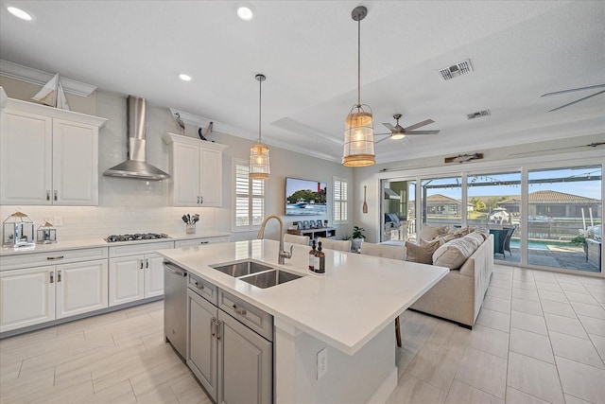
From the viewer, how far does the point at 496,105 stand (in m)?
3.86

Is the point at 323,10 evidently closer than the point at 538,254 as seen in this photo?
Yes

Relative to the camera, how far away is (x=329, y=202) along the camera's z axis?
23.2ft

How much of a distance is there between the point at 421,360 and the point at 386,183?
5817mm

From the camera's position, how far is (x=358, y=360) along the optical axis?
143 centimetres

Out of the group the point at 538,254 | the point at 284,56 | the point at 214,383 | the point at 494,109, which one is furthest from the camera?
the point at 538,254

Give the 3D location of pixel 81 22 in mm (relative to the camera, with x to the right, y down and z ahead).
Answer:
(-1903, -1549, 2031)

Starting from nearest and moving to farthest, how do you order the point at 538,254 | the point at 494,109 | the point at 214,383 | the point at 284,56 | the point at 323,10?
the point at 214,383, the point at 323,10, the point at 284,56, the point at 494,109, the point at 538,254

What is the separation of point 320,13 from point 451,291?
122 inches

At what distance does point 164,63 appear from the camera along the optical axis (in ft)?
8.57

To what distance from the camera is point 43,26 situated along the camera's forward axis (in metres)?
2.09

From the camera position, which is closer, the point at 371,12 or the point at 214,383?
the point at 214,383

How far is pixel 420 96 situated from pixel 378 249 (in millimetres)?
2547

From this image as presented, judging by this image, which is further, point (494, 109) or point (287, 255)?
point (494, 109)

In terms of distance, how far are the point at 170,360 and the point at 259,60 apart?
9.98 feet

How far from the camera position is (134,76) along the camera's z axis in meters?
2.87

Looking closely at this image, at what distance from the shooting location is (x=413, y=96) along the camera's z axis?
3.56 m

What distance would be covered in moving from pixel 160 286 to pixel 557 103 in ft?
22.1

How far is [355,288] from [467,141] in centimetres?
590

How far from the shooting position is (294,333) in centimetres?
102

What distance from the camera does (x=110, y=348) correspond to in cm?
226

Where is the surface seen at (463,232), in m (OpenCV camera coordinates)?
(3.20, 0.60, 4.68)

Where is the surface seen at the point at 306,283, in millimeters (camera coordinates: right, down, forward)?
(26, 498, 1442)
